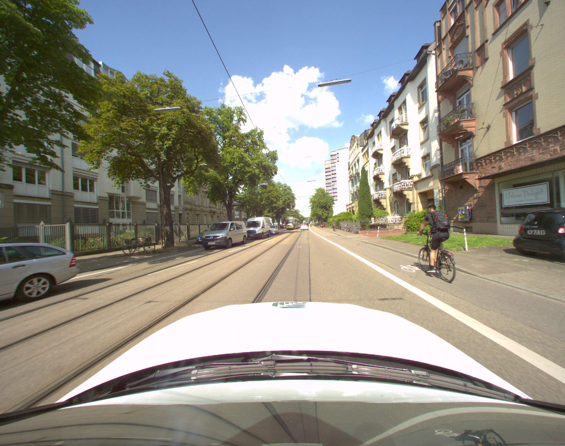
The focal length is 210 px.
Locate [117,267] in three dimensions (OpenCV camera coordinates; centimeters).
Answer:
(-801, 212, 1001)

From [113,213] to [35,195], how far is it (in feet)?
23.2

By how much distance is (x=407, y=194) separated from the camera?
22.5m

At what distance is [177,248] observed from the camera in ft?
52.5

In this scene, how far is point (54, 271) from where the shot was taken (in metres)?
5.58

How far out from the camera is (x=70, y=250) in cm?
597

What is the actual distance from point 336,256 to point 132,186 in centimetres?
2592

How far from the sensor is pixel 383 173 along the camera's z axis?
3017 centimetres

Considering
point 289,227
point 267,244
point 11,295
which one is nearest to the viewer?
point 11,295

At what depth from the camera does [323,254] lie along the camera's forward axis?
396 inches

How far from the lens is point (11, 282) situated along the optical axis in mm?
4691

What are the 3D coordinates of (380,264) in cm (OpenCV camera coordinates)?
(325, 147, 730)

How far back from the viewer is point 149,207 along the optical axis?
91.3 feet

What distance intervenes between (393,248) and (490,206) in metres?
8.00

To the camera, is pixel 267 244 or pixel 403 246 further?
pixel 267 244

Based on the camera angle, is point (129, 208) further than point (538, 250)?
Yes

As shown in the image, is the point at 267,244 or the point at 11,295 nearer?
the point at 11,295

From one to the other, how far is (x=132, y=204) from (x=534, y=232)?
32364mm

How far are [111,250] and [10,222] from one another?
21.7 ft

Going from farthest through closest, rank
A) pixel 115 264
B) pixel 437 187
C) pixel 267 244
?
pixel 437 187, pixel 267 244, pixel 115 264

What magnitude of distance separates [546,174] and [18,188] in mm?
32843

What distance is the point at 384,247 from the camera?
1207 cm

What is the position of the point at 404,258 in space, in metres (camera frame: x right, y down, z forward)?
(4.82, 1.47, 8.65)
